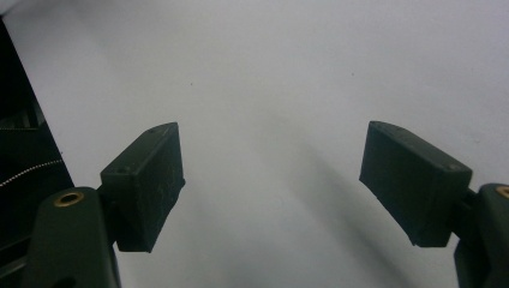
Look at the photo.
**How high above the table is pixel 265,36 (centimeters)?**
0.0 cm

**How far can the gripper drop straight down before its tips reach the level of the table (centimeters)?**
3.8 cm

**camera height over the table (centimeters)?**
14.2 cm

